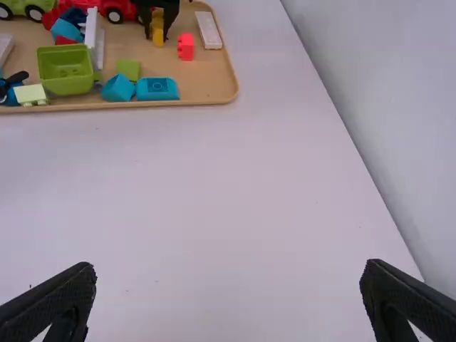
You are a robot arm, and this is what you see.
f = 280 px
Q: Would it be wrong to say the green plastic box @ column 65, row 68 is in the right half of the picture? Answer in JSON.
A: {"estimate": "yes"}
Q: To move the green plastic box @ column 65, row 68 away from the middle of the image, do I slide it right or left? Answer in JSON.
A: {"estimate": "left"}
